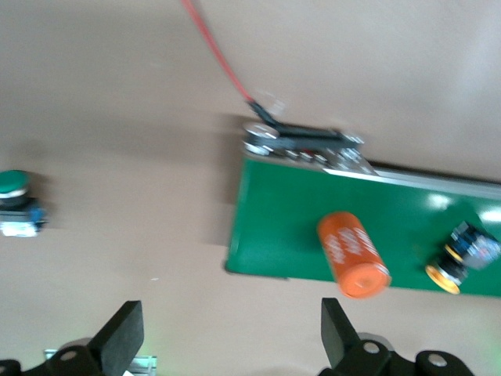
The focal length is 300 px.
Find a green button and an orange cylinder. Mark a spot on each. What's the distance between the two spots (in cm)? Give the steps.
Green button: at (12, 179), depth ≈ 33.9 cm
Orange cylinder: at (358, 269), depth ≈ 27.4 cm
Offset in the image plane ≈ 37.7 cm
Depth offset = 33.9 - 27.4 = 6.5 cm
Straight-line distance = √(offset in the image plane² + depth offset²) = √(37.7² + 6.5²) = 38.3 cm
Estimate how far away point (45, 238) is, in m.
0.408
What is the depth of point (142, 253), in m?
0.430
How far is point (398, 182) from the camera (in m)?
0.306
